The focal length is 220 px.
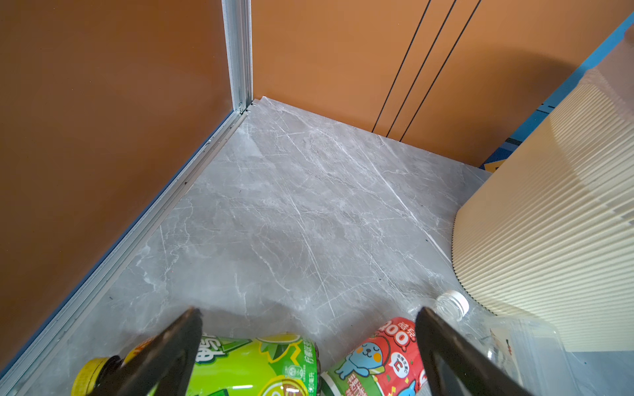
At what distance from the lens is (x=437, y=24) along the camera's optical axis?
39.0 centimetres

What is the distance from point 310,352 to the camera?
211mm

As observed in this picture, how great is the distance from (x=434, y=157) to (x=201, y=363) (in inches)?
22.16

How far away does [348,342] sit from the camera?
275 mm

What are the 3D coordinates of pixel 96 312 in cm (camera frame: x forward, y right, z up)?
(25.1, -24.0, -12.5)

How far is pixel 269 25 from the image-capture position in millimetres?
458

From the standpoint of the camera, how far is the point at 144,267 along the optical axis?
0.937 feet

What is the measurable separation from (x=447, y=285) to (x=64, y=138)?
0.515 m

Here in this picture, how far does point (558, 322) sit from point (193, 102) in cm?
62.4

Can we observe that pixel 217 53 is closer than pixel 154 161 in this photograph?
No

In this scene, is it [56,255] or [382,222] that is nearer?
[56,255]

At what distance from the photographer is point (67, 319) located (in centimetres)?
25.6

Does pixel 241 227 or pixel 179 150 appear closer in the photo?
pixel 241 227

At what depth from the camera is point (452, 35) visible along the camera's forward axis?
15.54 inches

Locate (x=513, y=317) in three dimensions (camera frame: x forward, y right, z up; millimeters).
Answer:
(279, 258, -145)

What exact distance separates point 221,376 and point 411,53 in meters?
0.539

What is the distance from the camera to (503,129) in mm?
477

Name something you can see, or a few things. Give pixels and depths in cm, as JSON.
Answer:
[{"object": "yellow-green labelled bottle", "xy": [247, 366], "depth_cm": 19.5}]
